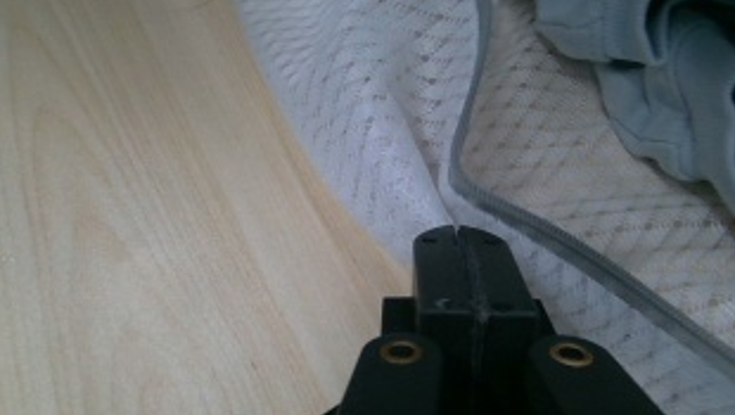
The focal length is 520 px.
[request] Is the point at (247, 316) in excess of 0.07 metres from the lens?
A) No B) Yes
[reply] B
[request] Need depth of the point at (3, 212) from the camera.
A) 0.152 metres B) 0.070 metres C) 0.033 metres D) 0.015 metres
[reply] A
[request] What's the z-distance of the point at (392, 273) from the camera?
A) 0.128 metres B) 0.023 metres C) 0.041 metres D) 0.072 metres
[reply] A
[request] what is distance of the point at (288, 271) to the camera
A) 0.133 metres B) 0.081 metres
[reply] A
[request] Depth to the point at (183, 133), please.
A) 0.340 metres B) 0.156 metres
[reply] B
[request] How far does the camera sit from the point at (179, 103)?
A) 0.161 metres B) 0.275 metres
[reply] A
[request] Tell me how far into the scene the point at (171, 352) sits, measured from the camera.
A) 0.061 metres B) 0.128 metres C) 0.029 metres
[reply] B
